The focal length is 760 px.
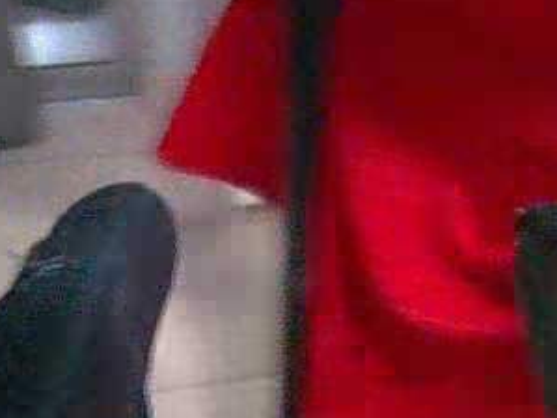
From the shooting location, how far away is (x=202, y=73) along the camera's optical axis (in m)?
0.53

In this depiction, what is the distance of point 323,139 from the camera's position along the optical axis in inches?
16.96

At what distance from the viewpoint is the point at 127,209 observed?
0.09 meters

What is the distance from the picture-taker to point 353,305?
537 millimetres

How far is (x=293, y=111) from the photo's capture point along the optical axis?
41.7 centimetres

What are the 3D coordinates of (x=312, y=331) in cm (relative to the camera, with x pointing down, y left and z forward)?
(8.9, -2.4, 56.3)

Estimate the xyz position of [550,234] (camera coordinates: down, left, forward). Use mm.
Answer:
(3, -33, 92)

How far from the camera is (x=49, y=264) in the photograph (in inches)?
3.12

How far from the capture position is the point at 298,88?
0.41 meters

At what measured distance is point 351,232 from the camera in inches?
19.51

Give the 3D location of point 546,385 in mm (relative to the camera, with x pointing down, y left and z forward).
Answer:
(21, -32, 92)

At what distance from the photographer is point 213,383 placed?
3.393ft
